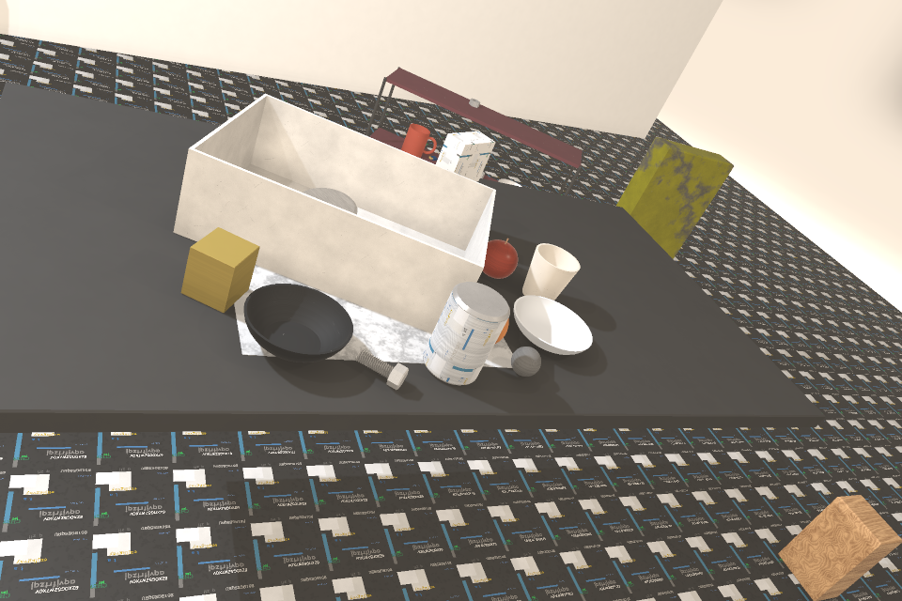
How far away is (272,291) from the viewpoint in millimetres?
792

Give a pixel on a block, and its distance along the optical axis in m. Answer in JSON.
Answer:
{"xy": [219, 269], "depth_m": 0.749}

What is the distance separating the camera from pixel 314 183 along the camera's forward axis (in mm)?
1086

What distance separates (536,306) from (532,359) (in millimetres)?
171

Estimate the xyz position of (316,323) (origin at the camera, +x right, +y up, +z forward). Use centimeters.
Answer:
(-16.1, -2.7, 80.9)

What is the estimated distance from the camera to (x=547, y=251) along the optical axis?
3.552 ft

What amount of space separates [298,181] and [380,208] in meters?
0.137

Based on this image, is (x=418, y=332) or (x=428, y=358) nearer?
(x=428, y=358)

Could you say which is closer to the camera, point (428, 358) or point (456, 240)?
point (428, 358)

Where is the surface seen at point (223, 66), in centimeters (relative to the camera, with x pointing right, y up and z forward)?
(-118.7, 122.1, 353.1)

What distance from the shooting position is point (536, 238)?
1272mm

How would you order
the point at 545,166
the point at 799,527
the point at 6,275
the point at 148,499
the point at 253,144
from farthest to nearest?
the point at 545,166, the point at 799,527, the point at 148,499, the point at 253,144, the point at 6,275

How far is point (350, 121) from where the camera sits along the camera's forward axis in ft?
11.915

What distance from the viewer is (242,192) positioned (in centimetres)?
82.4

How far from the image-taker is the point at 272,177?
107.0 centimetres

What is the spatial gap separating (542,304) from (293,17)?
309.1 cm

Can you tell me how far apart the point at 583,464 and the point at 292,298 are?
1.497 metres

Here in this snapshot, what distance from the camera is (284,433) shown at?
1.743 m
